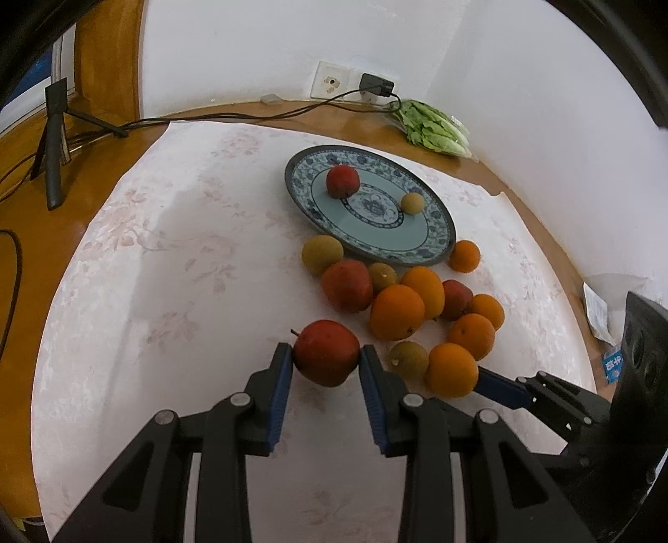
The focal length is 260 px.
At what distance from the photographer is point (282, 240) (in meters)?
0.19

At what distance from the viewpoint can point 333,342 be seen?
11.1 cm

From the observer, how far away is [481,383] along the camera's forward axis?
0.14m

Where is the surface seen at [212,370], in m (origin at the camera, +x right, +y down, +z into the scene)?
(-0.059, 0.045, 0.122)

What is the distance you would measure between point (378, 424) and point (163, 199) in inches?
8.65

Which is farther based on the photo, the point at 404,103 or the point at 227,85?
the point at 404,103

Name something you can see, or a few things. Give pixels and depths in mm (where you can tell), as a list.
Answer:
- bagged lettuce (434, 129): 411 mm
- red apple (326, 358): 109 mm
- small tripod (54, 138)
- blue patterned plate (434, 233): 237 mm

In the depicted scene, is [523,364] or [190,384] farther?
[523,364]

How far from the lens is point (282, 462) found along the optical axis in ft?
0.35

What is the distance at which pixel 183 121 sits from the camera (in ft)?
0.87

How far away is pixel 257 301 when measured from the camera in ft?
0.50

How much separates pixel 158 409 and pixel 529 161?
0.80 m

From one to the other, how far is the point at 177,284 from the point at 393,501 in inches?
7.21

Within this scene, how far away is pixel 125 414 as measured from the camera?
0.300 ft

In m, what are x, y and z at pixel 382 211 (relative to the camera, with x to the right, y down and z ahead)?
(0.056, -0.071, 0.236)

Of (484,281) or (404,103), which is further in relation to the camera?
(404,103)

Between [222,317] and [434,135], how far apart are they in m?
0.51

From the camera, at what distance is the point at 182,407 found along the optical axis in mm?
106
